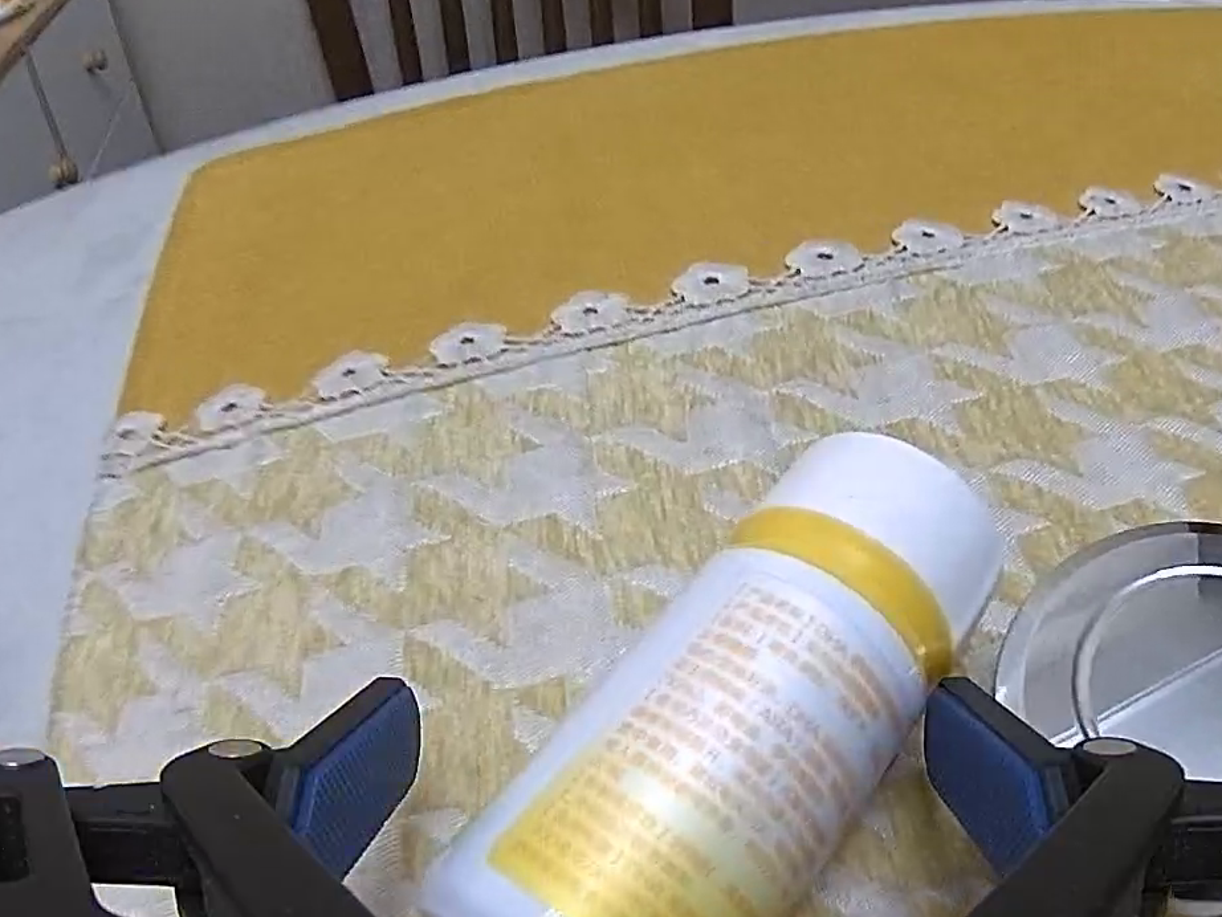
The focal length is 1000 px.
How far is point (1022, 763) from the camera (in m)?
0.11
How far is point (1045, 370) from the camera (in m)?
0.24
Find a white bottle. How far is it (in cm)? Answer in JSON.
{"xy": [701, 785], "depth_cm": 12.7}
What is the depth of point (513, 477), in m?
0.23
